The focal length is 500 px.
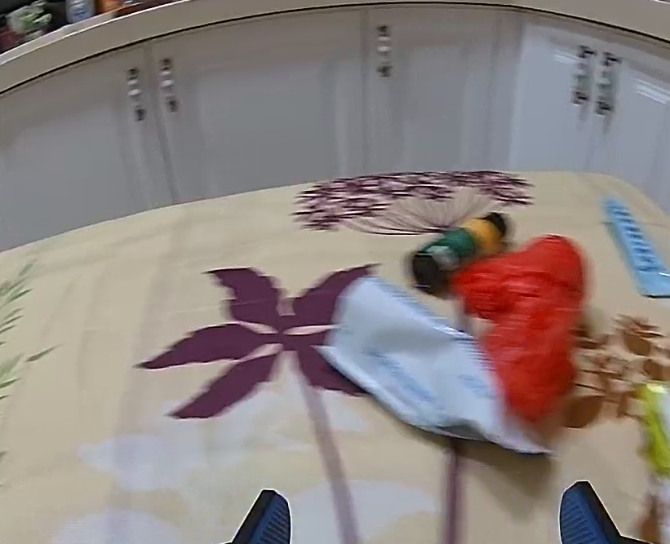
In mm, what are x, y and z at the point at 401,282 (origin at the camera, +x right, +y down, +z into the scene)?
(35, 6, 265)

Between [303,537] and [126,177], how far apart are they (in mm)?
1038

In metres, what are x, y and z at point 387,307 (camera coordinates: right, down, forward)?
(0.021, 0.014, 0.198)

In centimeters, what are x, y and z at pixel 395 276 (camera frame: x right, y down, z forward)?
(3.3, 0.2, 27.0)

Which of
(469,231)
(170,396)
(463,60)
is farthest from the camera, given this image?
(463,60)

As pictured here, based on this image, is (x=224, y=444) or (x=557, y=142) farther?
(x=557, y=142)

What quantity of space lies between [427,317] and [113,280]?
21.7cm

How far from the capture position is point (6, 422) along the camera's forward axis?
20.9 centimetres

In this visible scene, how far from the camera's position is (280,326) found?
0.245 m

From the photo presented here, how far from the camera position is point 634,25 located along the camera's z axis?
2.028 ft

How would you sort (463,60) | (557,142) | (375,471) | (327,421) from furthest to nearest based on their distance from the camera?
(463,60) → (557,142) → (327,421) → (375,471)

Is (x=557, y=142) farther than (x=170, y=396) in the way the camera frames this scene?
Yes

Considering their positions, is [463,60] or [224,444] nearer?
[224,444]

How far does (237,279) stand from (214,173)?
0.852 metres

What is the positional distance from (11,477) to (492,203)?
12.96 inches

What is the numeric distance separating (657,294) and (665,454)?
0.123m

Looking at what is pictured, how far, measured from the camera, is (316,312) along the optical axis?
0.823 ft

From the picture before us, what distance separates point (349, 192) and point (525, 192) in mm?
128

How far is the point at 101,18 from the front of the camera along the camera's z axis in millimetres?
1267

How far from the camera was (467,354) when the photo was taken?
0.169 metres

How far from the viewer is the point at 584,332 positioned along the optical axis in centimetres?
21.7

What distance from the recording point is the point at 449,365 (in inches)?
6.74

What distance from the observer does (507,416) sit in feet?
0.497
